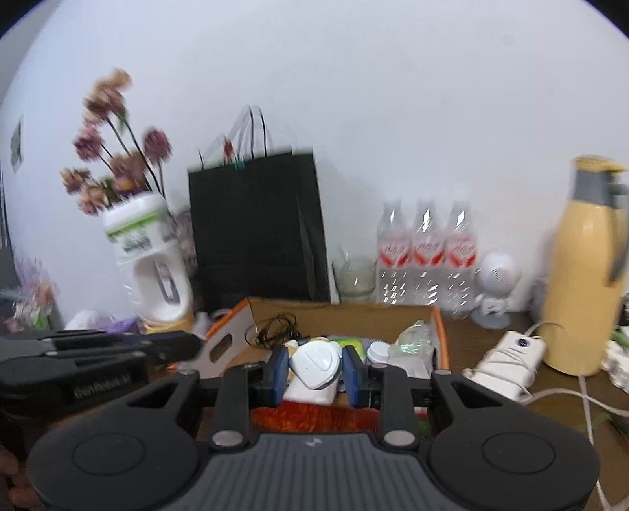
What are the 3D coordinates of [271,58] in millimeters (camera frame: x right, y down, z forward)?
(-93, -471, 475)

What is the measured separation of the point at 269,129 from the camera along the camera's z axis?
1.782 ft

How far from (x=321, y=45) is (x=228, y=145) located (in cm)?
28.2

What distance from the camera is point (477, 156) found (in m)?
0.441

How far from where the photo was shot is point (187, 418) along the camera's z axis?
6.9 cm

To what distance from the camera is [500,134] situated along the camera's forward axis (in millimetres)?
408

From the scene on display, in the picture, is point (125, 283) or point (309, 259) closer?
point (125, 283)

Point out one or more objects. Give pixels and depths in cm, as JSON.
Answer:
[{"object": "white wound charger", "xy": [507, 362], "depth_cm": 32.2}, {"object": "rounded white plastic case", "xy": [317, 364], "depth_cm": 12.9}, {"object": "brown wooden table", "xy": [472, 342], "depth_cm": 44.4}]

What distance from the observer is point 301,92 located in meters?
0.493

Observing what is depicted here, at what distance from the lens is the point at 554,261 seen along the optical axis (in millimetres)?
332

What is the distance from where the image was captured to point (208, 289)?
23.73 inches

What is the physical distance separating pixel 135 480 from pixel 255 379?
6.2 cm

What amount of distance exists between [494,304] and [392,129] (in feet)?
1.236

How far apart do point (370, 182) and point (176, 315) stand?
42.6cm

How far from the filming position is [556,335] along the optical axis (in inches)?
12.55

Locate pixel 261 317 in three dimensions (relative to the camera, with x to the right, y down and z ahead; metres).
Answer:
(-0.100, 0.063, 0.529)

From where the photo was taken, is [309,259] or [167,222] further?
[309,259]

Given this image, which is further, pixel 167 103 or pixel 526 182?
pixel 167 103
